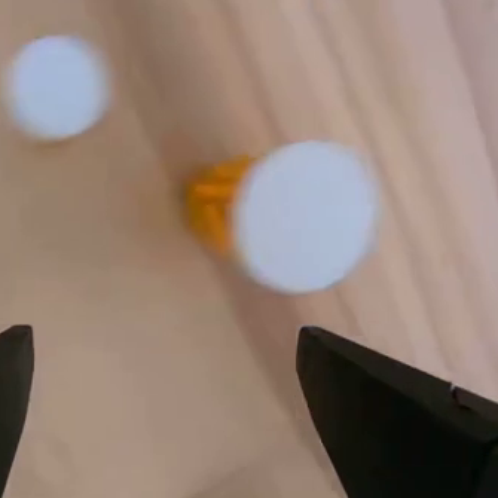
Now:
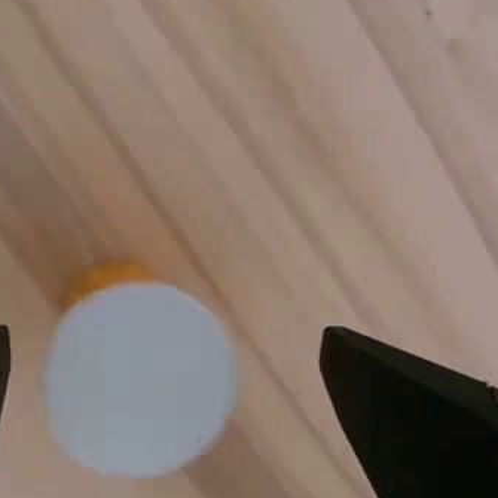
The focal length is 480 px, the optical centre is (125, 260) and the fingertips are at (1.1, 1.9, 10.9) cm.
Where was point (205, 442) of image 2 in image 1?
[343, 269]
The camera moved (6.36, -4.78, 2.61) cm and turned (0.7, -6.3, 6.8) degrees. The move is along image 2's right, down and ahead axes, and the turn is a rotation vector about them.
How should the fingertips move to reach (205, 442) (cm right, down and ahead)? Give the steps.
In image 1: (343, 269)
Lens distortion: small
Without the rotation = (343, 269) rotated by (-0.7, 6.3, -6.8) degrees = (410, 245)
Shift in x = 410 - 205 = 205 px
Pixels from centre = 410 - 125 = 285 px
Depth = (focal length * move right - pixels from centre * move ahead) / shift = (480 * 6.36 - 285 * 2.61) / 205 = (3052.8 - 743.85) / 205 = 2308.95 / 205 = 11.3 cm
Right of the camera = (x - centre x) * depth / focal length = (205 - 125) * 11.3 / 480 = 1.9 cm
Down from the camera = (y - centre y) * depth / focal length = (442 - 260) * 11.3 / 480 = 4.3 cm
From the fingertips = (right, down, depth) - fingertips = (1.9, 4.3, 11.3) - (1.1, 1.9, 10.9) = (0.8, 2.4, 0.4) cm
Between the fingers? no
